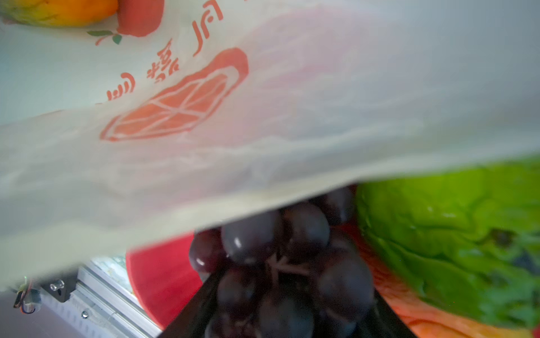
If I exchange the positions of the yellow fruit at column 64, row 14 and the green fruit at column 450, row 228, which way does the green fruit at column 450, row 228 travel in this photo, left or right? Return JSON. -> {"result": "left"}
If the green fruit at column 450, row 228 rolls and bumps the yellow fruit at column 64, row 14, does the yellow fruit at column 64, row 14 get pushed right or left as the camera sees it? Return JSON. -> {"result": "left"}
